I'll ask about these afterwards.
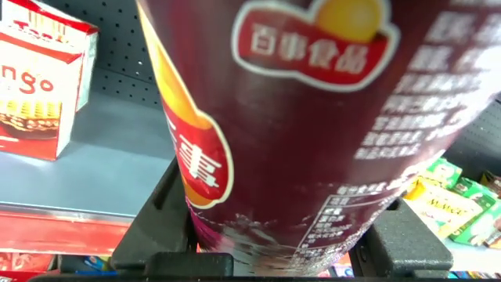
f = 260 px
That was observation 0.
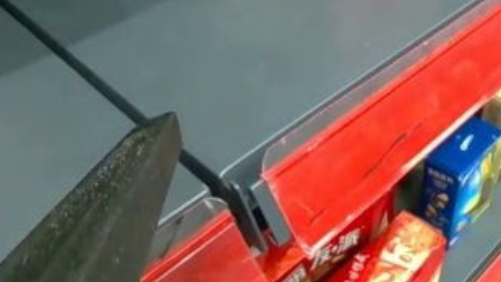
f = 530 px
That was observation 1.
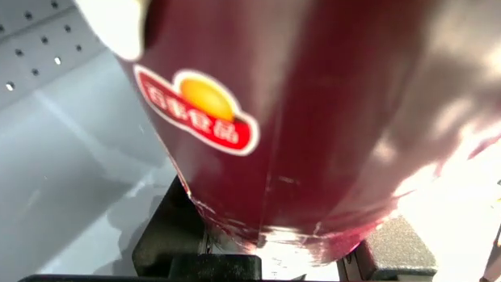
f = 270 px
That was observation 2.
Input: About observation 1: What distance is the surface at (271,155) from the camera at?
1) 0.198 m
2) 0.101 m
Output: 1
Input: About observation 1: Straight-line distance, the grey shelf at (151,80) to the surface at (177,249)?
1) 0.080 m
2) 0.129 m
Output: 1
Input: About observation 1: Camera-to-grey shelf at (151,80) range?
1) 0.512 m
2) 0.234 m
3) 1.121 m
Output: 2
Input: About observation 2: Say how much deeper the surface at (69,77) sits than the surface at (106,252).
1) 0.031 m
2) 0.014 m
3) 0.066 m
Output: 3
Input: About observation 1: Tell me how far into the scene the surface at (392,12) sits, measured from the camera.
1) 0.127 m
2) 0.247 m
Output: 2
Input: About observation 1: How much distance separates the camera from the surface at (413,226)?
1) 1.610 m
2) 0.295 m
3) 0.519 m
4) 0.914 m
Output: 3
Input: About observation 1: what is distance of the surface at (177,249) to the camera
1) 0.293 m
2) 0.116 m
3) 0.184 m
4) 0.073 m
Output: 3
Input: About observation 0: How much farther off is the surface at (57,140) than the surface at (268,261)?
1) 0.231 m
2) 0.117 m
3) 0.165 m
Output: 1
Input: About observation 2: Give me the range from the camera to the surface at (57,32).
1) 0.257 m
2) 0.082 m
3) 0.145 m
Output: 1
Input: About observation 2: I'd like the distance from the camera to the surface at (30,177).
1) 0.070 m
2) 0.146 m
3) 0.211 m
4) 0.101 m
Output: 3
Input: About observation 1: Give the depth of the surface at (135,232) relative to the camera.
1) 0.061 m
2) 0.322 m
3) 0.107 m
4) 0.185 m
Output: 3
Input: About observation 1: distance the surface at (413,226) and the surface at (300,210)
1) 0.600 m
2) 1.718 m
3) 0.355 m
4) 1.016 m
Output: 3
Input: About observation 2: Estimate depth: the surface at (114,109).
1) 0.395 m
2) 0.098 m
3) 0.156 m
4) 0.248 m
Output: 4
